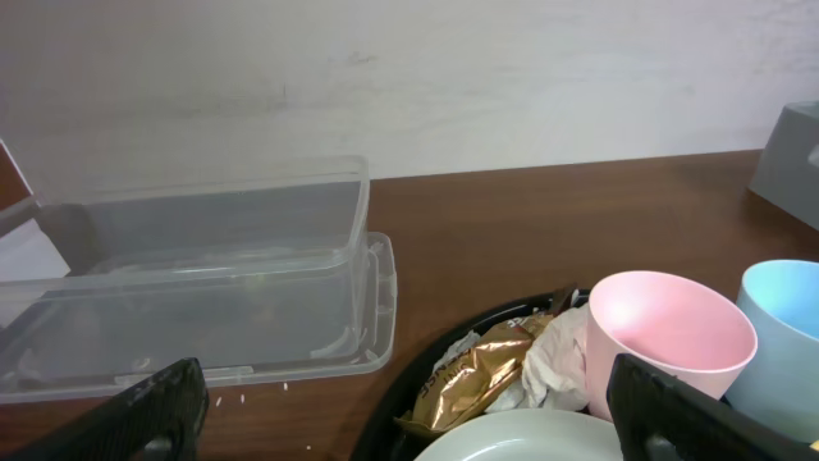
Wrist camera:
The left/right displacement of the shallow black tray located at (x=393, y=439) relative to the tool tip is 1.0 cm to the left.
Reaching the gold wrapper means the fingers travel 3.1 cm to the right, 11.9 cm down and 10.9 cm forward.
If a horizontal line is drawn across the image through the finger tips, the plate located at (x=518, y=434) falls below it.
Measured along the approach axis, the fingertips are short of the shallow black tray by 10.1 cm.
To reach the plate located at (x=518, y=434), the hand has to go right.
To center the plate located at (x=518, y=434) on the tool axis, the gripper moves 6.3 cm to the right and 13.8 cm down.
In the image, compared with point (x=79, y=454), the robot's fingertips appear higher.
